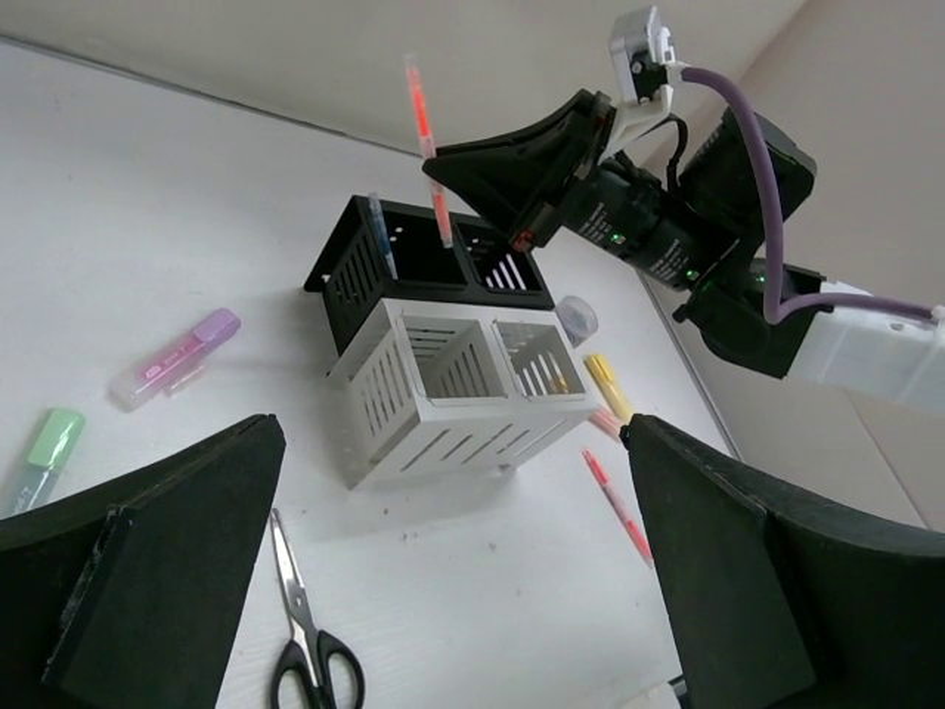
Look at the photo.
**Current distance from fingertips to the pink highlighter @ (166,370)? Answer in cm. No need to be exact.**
37 centimetres.

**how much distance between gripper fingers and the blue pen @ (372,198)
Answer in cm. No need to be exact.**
37 centimetres.

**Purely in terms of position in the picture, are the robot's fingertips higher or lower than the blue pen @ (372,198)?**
Lower.

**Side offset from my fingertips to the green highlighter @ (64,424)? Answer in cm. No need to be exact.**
27 centimetres to the left.

